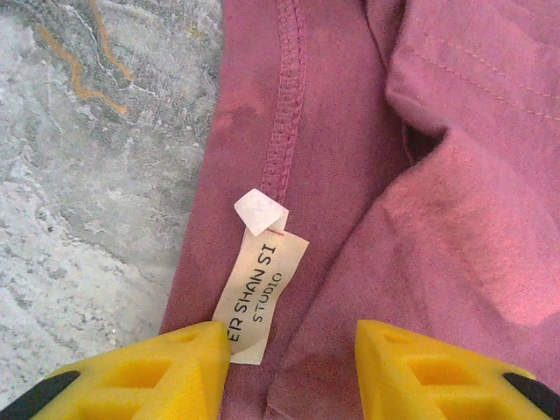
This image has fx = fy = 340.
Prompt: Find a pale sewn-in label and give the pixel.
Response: (258, 293)

